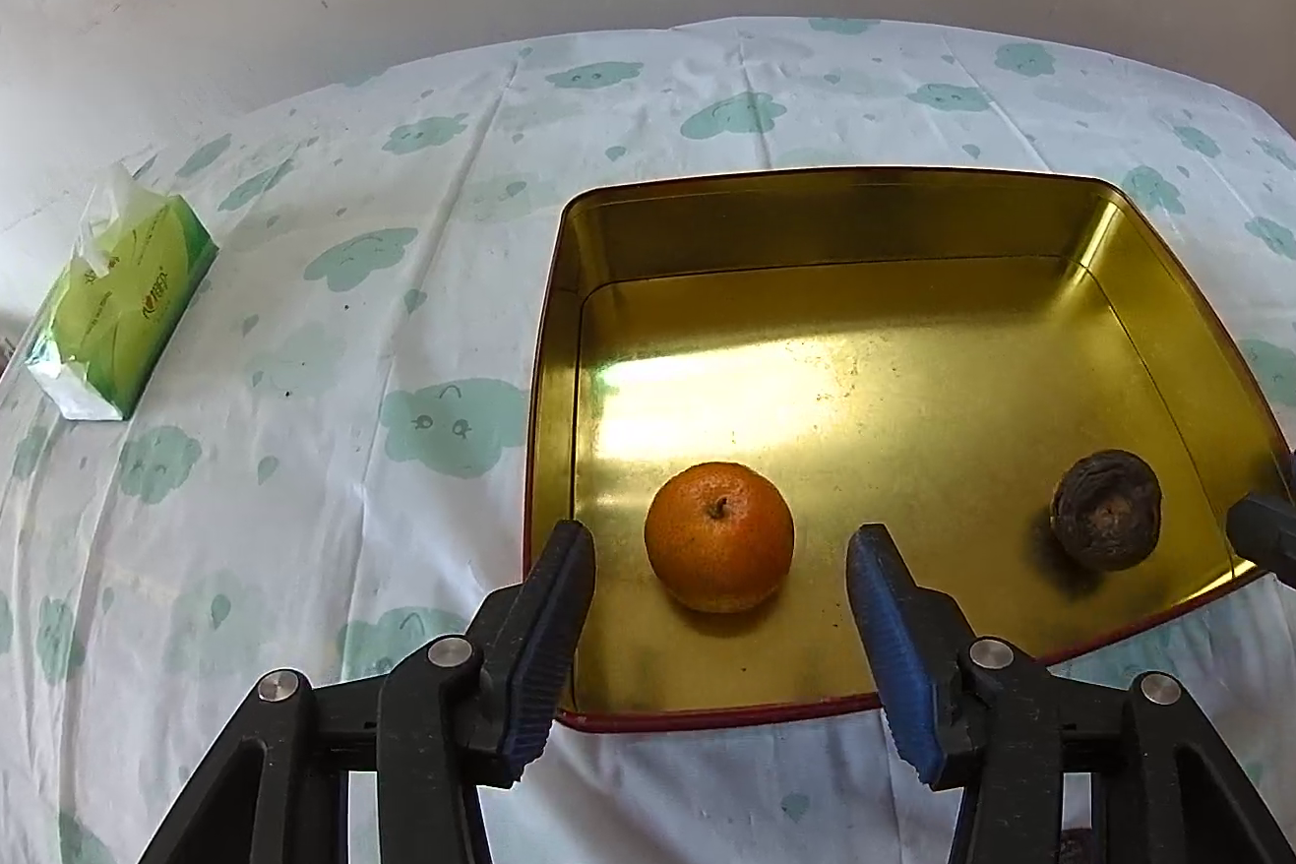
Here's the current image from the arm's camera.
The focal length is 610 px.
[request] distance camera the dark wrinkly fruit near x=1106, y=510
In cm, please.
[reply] The camera is 15.5 cm from the dark wrinkly fruit near x=1106, y=510.
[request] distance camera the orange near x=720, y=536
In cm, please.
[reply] The camera is 15.0 cm from the orange near x=720, y=536.
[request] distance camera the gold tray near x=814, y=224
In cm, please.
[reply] The camera is 23.4 cm from the gold tray near x=814, y=224.
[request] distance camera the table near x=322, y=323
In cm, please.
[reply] The camera is 24.6 cm from the table near x=322, y=323.
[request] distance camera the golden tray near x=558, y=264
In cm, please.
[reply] The camera is 19.1 cm from the golden tray near x=558, y=264.
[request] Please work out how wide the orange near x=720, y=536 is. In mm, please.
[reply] Looks like 41 mm.
